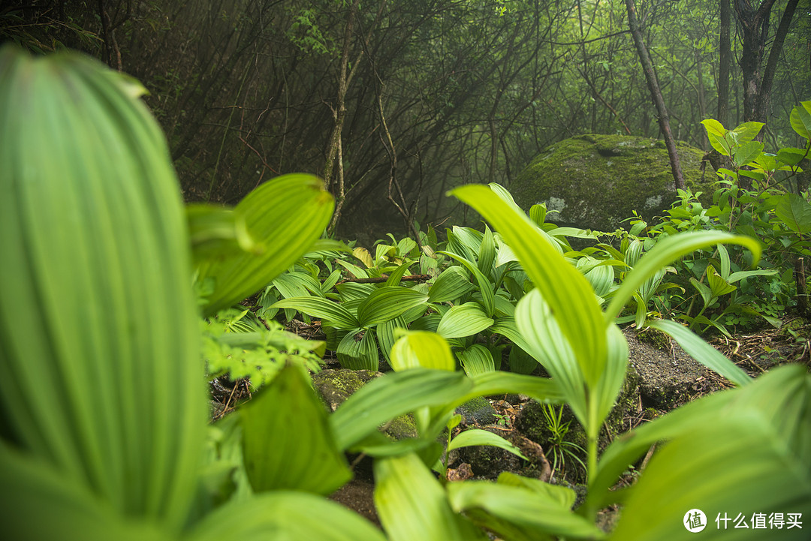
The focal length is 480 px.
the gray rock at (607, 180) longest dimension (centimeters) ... 160
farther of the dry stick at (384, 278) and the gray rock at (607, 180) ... gray rock
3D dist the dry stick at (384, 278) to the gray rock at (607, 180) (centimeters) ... 235
